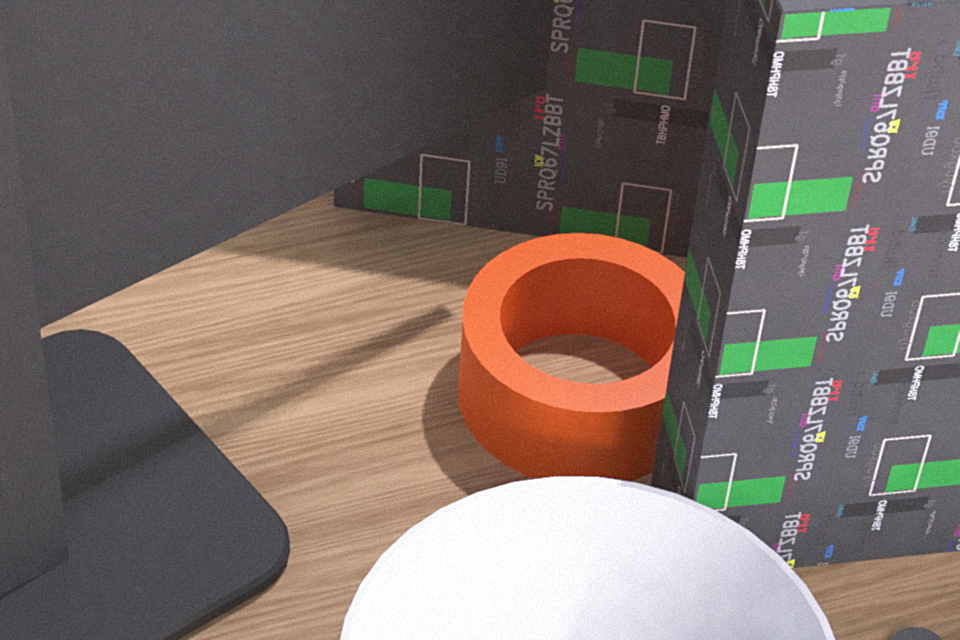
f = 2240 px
distance from camera to the surface at (936, 181)?
Approx. 78.6 centimetres
distance from camera to the surface at (2, 232)?
Approx. 77.1 centimetres
distance from camera to the surface at (570, 164)?
Approx. 103.4 centimetres
distance from camera to the surface at (668, 210)?
Approx. 104.5 centimetres
distance from camera to the surface at (504, 513)?
Approx. 89.2 centimetres
distance from camera to the surface at (706, 12)?
Approx. 96.2 centimetres
